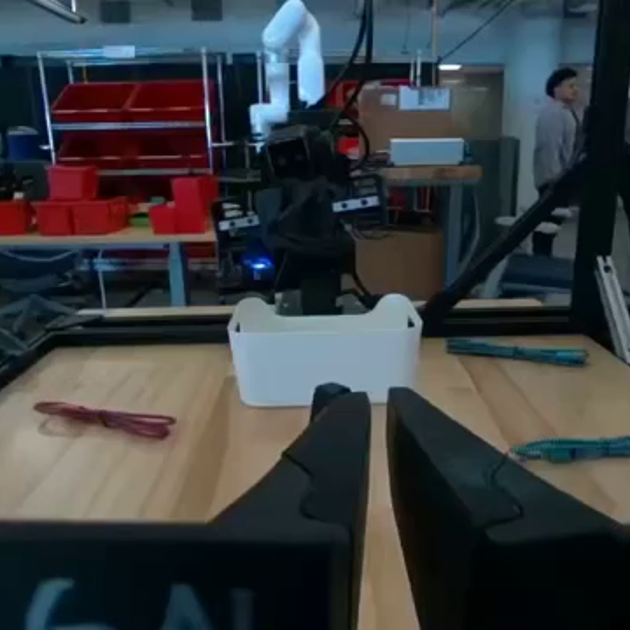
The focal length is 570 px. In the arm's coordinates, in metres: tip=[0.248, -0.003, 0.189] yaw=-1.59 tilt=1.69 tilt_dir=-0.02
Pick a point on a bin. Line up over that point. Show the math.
Bin: pixel (322, 350)
Going straight down, the gripper lands: below the picture
Gap right in the picture ≈ -0.026 m
Gap up in the picture ≈ 0.427 m
Picture right, in the arm's axes = (cos(yaw), sin(yaw)) = (cos(-1.59), sin(-1.59)) = (-0.019, -1.000)
Picture up, in the arm's axes = (-sin(yaw), cos(yaw)) = (1.000, -0.019)
Move = gap right × picture right + gap up × picture up = -0.026 × (-0.019, -1.000) + 0.427 × (1.000, -0.019) = (0.427, 0.018) m
Goal = tip + move = (0.248, -0.003) + (0.427, 0.018) = (0.675, 0.015) m
Distance to move = √(0.427² + 0.018²) = 0.427 m
Already lined up (within 0.02 m)? 0.427 ≥ 0.02, so no
